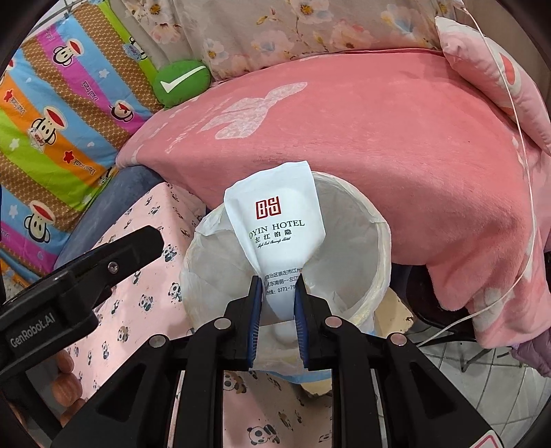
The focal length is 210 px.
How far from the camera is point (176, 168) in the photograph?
1.701ft

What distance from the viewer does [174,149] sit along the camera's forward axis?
19.23 inches

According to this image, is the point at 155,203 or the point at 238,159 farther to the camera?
the point at 155,203

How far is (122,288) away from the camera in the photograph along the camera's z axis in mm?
310

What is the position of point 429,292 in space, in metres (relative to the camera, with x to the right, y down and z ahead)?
(0.334, 0.133, 0.368)

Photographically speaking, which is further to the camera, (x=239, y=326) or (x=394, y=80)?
(x=394, y=80)

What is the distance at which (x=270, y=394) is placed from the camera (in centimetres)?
21.8

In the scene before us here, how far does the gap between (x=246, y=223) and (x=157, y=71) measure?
4.603 ft

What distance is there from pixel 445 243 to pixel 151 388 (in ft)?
1.079

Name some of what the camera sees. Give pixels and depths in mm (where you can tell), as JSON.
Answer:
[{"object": "bin", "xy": [375, 241]}, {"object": "white packet", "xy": [275, 234], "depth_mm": 121}]

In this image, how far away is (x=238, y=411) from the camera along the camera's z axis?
150 mm

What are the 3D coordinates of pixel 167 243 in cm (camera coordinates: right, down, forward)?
(-18.3, 1.9, 32.7)

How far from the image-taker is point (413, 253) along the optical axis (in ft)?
0.946

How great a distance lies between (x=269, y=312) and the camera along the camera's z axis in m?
0.116

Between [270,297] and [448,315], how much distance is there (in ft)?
1.559

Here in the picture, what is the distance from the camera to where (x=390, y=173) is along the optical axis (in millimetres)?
219

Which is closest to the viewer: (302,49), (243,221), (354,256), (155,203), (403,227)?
(243,221)

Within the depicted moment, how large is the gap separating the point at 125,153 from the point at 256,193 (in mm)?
1077
